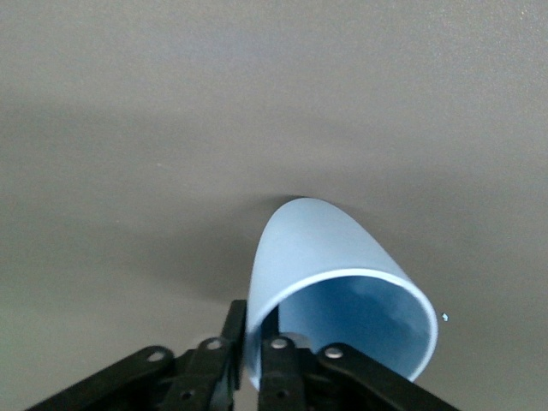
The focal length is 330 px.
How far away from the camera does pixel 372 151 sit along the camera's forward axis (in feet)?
0.696

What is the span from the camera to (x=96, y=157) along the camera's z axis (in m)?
0.220

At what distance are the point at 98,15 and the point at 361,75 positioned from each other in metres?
0.155

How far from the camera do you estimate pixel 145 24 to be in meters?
0.189

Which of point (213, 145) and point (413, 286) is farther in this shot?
point (213, 145)

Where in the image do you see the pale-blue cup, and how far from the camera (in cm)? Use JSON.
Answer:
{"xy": [330, 274], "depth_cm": 12.3}

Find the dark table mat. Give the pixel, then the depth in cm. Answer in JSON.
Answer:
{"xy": [171, 128], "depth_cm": 21.1}

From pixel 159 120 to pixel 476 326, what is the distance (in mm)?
283

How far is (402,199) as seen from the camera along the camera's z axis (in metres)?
0.224

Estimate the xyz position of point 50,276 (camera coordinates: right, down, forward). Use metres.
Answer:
(-0.177, 0.053, 0.258)

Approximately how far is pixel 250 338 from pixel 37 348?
264 millimetres

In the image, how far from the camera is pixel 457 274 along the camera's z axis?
0.805 ft

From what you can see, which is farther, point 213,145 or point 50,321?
point 50,321

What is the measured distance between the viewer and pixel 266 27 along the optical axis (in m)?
0.187

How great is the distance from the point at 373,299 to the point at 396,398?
96 mm

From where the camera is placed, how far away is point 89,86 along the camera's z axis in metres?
0.203

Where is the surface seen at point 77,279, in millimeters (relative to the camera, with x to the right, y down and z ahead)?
(-156, 55, 258)

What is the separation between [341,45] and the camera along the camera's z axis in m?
0.189

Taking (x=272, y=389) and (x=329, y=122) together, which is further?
(x=329, y=122)
